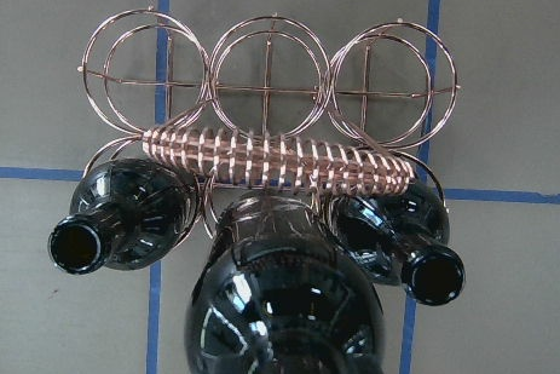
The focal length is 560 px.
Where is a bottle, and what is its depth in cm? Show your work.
Position in the image: (134, 207)
Opposite edges: (123, 159), (123, 269)
Span in the image = 269 - 159 = 110 px
Real span ≈ 6.8 cm
Distance = focal length × real span / span in the image = 560 × 6.8 / 110 = 34.6 cm
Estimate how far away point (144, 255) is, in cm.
34.0
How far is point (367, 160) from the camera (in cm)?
18.9
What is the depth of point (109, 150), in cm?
50.6
